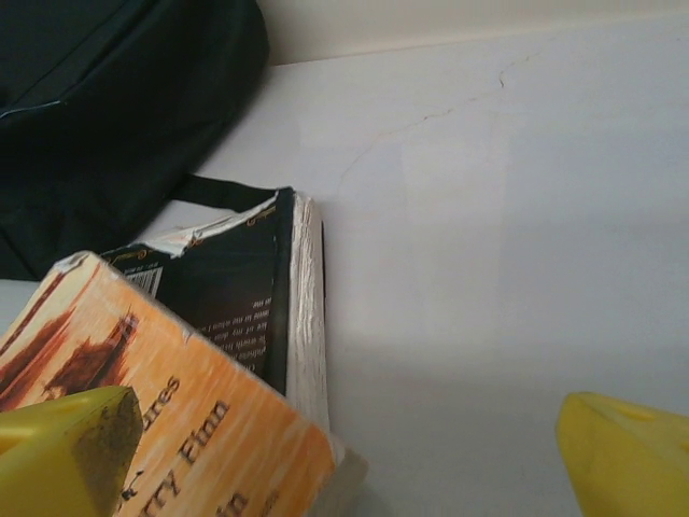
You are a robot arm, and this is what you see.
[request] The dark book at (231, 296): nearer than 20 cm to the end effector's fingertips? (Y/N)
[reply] Y.
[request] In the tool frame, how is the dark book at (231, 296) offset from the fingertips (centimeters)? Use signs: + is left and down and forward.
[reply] (5.6, 3.6, 10.6)
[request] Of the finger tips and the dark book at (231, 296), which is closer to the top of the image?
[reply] The dark book at (231, 296).
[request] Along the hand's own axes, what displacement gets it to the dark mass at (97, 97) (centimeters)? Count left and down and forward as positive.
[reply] (14.8, -4.7, 19.1)
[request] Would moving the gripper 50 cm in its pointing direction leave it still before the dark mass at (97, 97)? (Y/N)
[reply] N.
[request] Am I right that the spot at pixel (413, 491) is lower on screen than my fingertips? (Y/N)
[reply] Y.
